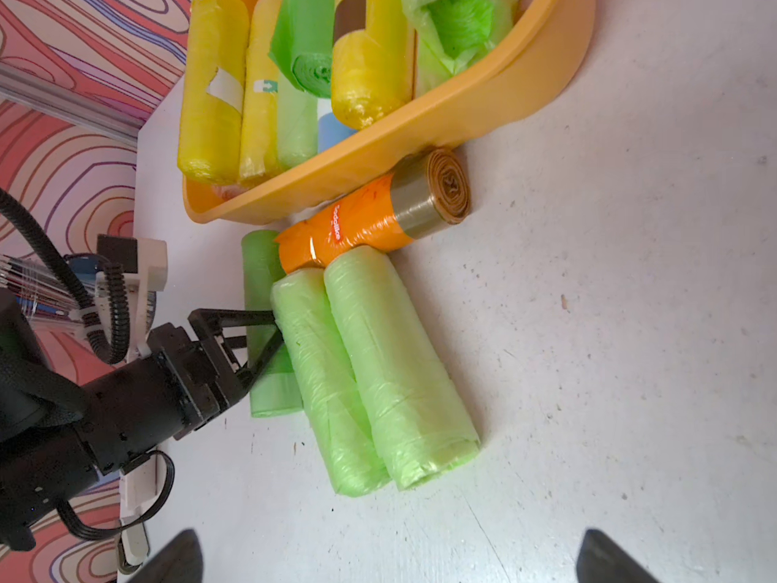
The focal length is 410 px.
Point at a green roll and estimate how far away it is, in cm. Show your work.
Location: (423, 427)
Edges: (335, 259), (442, 472)
Span in the image = sqrt((442 - 335)^2 + (472 - 259)^2) = 238 px
Real span: about 13.8 cm
Depth = focal length * real span / span in the image = 410 * 13.8 / 238 = 23.8 cm
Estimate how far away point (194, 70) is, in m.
0.342
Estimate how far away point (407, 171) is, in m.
0.243
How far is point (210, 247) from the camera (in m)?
0.504
